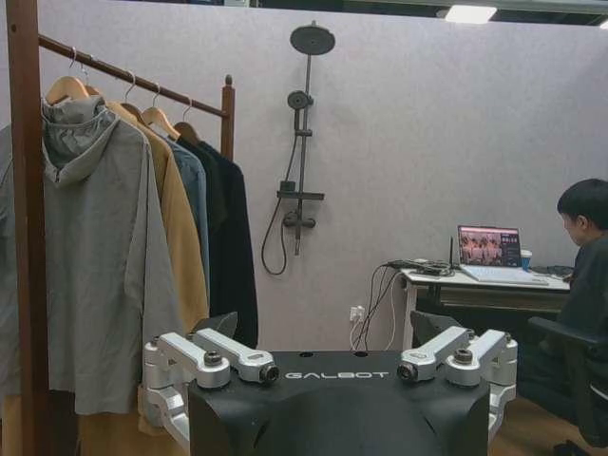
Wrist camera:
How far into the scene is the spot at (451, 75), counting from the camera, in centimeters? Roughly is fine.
approximately 222cm

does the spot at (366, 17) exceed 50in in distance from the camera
yep

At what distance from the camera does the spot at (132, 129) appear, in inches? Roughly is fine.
approximately 31in

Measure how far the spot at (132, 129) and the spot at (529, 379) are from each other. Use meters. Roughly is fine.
approximately 1.64m

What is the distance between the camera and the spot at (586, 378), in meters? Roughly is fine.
approximately 1.24m

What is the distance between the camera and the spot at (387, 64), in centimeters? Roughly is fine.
approximately 222cm

